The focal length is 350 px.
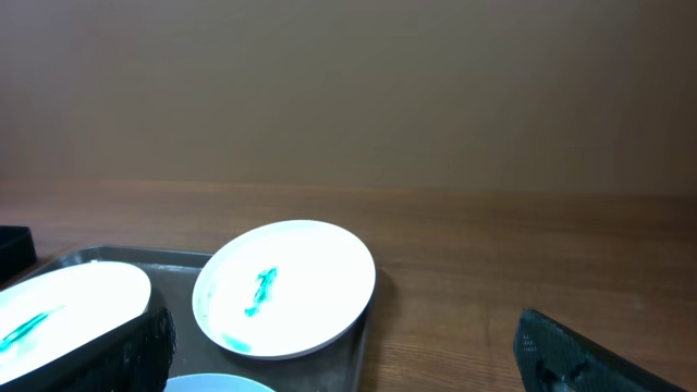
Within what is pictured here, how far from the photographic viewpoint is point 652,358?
0.948 ft

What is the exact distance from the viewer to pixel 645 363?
286 millimetres

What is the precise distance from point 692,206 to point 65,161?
1.115 meters

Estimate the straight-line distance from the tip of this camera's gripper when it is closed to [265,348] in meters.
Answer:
0.242

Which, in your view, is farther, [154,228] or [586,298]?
[154,228]

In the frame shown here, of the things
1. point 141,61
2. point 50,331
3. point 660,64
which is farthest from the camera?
point 141,61

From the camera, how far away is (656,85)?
484 millimetres

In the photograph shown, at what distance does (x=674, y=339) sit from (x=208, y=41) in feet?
2.237

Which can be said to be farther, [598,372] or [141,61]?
[141,61]

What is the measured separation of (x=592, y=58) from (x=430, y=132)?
238 mm

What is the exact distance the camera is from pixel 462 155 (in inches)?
22.62

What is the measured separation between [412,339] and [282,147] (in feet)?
1.349

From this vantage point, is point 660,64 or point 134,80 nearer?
point 660,64

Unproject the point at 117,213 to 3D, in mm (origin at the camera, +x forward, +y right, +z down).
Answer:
(584, -380, 32)

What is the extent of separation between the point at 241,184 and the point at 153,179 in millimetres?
196

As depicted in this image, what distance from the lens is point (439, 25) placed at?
0.498 m

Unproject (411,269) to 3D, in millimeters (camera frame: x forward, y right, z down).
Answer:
(413, 77, 87)

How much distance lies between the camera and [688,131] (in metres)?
0.502

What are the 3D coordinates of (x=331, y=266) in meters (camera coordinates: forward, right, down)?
(0.390, -0.015, 0.079)

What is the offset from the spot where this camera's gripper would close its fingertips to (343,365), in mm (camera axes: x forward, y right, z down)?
(200, -1, 108)

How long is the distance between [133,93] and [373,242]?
513 mm

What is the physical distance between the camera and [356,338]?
1.049 ft

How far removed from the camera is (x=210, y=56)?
577mm

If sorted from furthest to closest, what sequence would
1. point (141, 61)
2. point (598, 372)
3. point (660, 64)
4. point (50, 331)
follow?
point (141, 61) > point (660, 64) > point (50, 331) > point (598, 372)

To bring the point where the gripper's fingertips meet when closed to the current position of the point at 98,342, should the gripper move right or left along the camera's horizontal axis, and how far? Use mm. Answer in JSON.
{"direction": "left", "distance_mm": 49}

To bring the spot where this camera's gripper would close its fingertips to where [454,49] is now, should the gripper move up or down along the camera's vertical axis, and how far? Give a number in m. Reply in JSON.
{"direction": "up", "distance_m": 0.245}

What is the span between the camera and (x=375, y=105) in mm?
565
